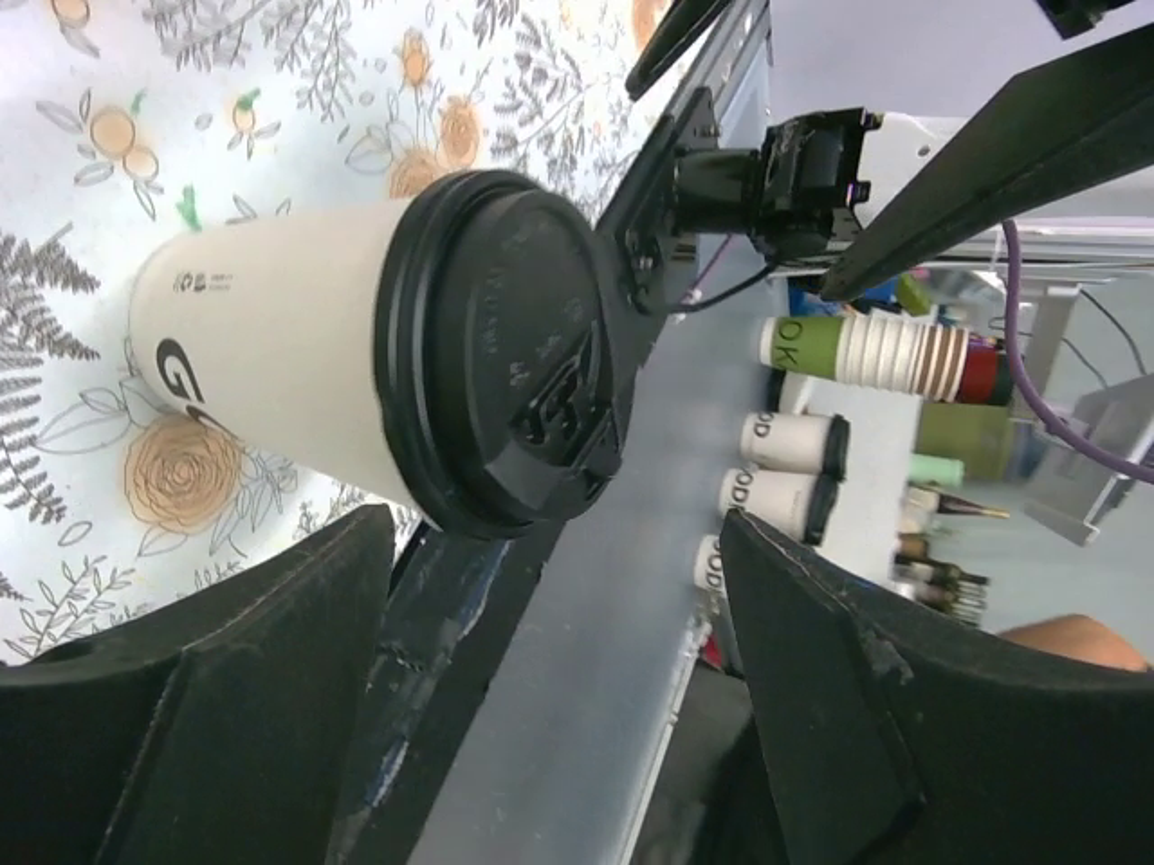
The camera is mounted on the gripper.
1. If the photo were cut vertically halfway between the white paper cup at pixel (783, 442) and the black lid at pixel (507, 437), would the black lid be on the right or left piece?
left
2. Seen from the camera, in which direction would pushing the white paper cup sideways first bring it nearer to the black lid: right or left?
left
